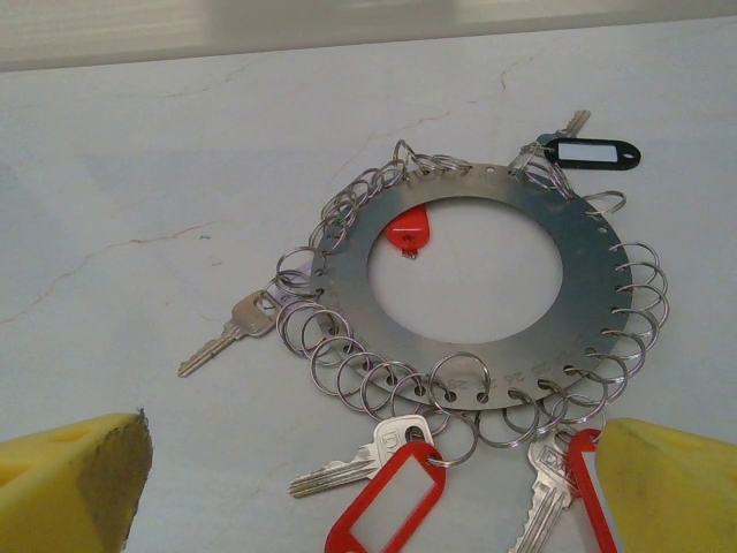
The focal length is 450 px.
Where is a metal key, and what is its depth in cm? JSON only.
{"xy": [393, 432], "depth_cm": 16.1}
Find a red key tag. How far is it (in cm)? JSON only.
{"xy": [393, 506], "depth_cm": 14.6}
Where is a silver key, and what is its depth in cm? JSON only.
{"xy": [554, 489], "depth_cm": 14.5}
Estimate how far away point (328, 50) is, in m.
0.372
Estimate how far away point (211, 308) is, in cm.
21.5
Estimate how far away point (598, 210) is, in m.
0.219
